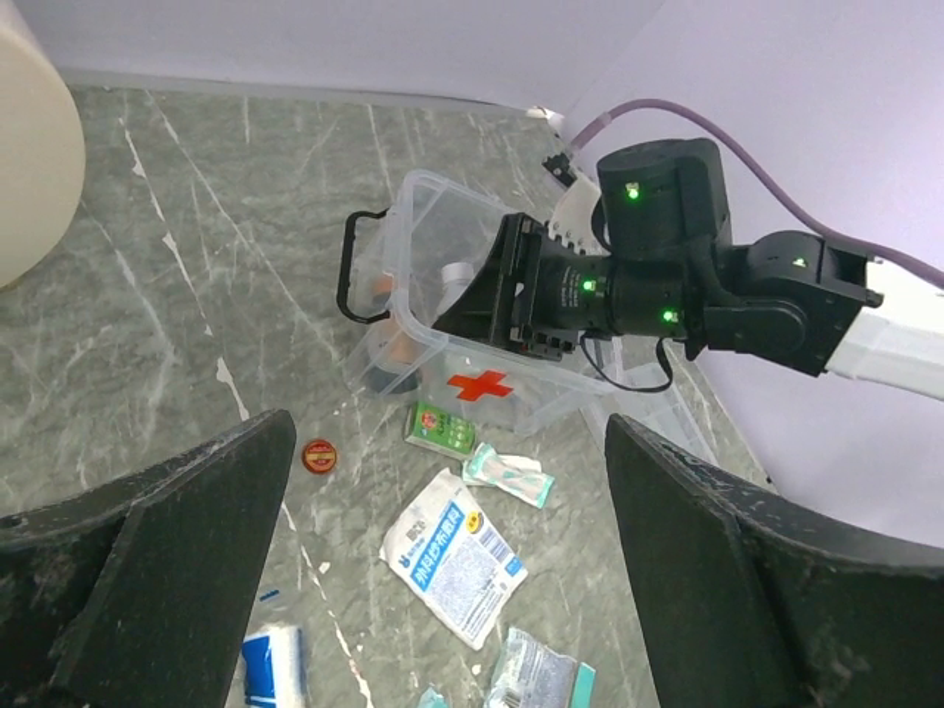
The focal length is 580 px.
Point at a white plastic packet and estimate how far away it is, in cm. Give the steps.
Location: (512, 472)
Edge pixels: (502, 489), (514, 455)
Size in pixels = √((514 − 502)² + (489 − 455)²) = 36 px
Real size ≈ 3.3 cm
Depth = focal length × real size ÷ size in pixels = 580 × 3.3 ÷ 36 = 53.2 cm
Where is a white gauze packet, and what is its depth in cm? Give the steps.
Location: (447, 552)
Edge pixels: (407, 507), (504, 604)
Size in pixels = √((504 − 407)² + (604 − 507)²) = 137 px
Real size ≈ 11.0 cm
Depth = focal length × real size ÷ size in pixels = 580 × 11.0 ÷ 137 = 46.6 cm
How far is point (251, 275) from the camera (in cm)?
48.9
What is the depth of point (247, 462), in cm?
12.2
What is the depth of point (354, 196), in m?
0.597
